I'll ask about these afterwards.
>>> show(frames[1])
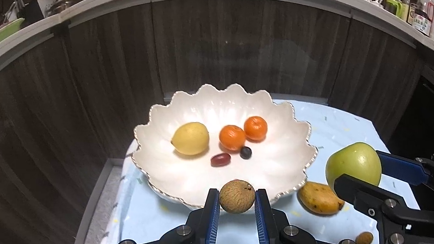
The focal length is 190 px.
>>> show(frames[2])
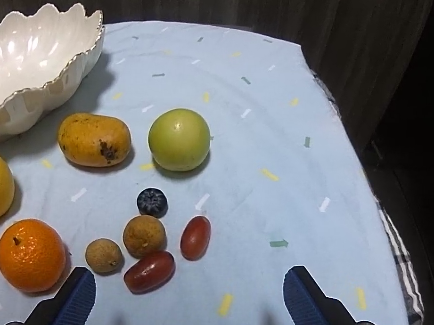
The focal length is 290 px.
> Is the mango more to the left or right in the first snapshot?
Right
